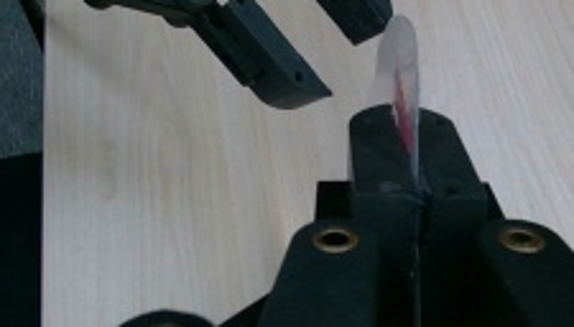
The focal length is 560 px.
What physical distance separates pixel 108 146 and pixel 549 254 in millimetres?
317

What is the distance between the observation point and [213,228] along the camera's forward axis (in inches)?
13.06

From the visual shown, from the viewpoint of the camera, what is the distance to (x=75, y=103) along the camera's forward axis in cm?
36.0

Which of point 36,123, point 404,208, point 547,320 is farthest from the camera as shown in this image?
point 36,123

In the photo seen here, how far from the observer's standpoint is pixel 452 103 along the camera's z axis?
0.357 meters

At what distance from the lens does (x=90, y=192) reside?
0.340 meters

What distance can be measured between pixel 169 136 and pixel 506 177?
0.212 metres

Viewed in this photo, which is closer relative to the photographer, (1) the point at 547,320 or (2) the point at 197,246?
(1) the point at 547,320

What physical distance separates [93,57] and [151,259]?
14.0 cm

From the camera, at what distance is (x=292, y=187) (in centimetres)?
33.9

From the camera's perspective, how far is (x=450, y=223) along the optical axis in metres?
0.077

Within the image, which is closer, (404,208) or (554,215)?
(404,208)

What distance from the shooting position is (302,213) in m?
0.333

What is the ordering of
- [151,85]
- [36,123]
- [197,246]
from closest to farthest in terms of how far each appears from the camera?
[197,246] → [151,85] → [36,123]

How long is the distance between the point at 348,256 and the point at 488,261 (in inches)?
0.68

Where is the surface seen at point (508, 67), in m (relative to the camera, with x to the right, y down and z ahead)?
(0.154, -0.066, 0.366)

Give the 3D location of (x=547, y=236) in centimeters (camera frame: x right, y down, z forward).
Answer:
(3.4, 1.0, 7.0)

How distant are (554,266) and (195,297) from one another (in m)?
0.274

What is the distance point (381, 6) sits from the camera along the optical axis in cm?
18.4

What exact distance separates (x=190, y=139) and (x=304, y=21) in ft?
0.372

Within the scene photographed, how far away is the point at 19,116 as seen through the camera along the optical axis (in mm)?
1034

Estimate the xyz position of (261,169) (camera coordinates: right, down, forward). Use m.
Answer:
(-0.014, 0.003, 0.343)

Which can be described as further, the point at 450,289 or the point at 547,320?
the point at 450,289
